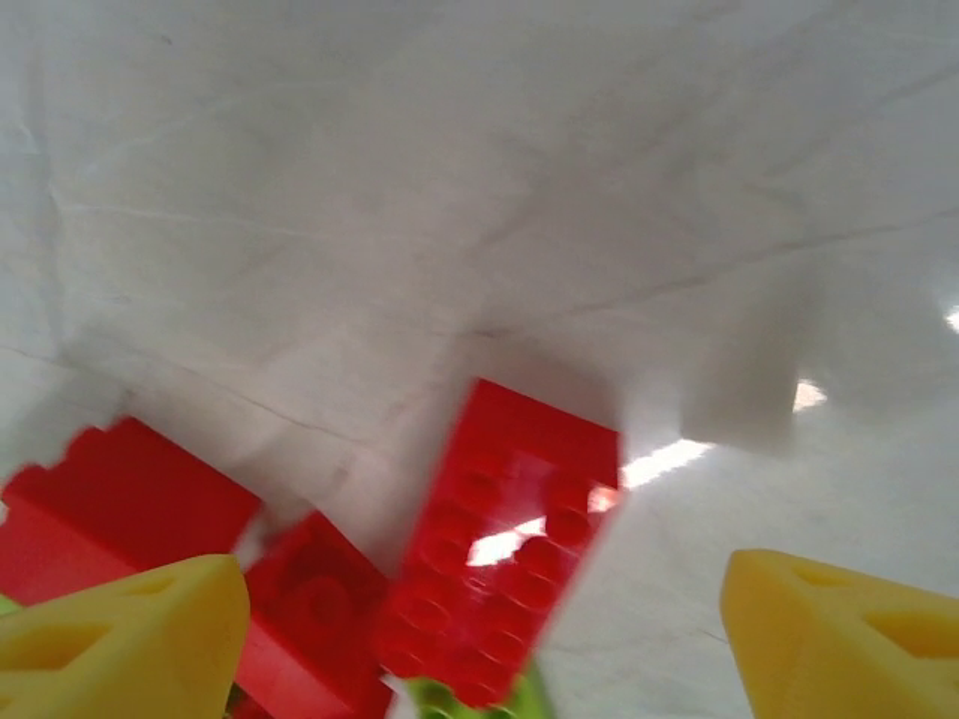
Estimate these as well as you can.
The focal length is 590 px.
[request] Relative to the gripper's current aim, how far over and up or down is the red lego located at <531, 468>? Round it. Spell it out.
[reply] right by one centimetre and up by one centimetre
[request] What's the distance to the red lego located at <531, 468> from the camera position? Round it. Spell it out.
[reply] ten centimetres
